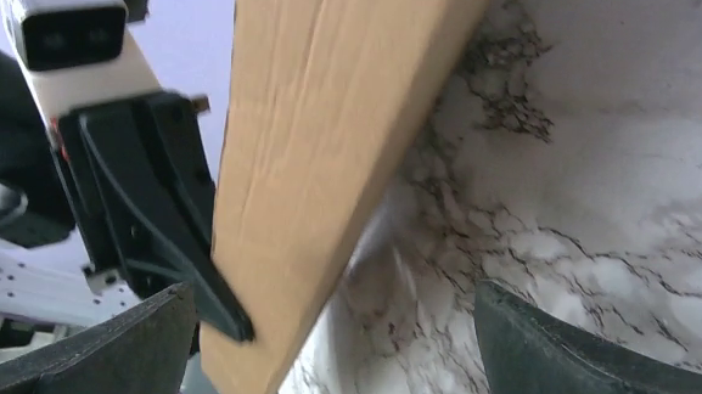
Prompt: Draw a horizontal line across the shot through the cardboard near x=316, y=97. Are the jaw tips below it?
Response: Yes.

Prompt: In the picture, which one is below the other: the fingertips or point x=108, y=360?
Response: Point x=108, y=360.

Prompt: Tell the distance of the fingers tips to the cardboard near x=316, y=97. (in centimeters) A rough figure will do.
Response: 6 cm.

